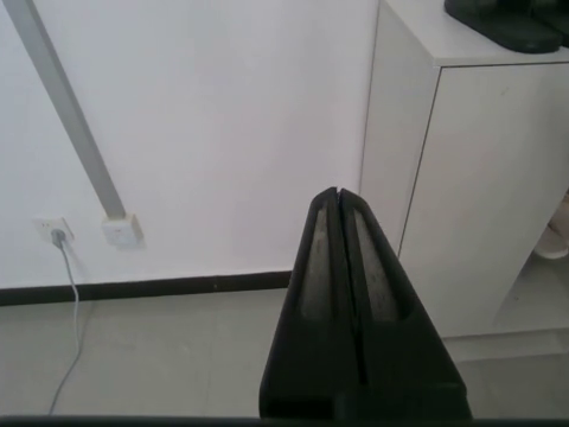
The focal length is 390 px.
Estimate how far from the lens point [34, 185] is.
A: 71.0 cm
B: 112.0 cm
A
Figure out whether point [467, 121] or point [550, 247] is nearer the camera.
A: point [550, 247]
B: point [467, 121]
B
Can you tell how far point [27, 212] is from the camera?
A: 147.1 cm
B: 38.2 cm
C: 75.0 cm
C
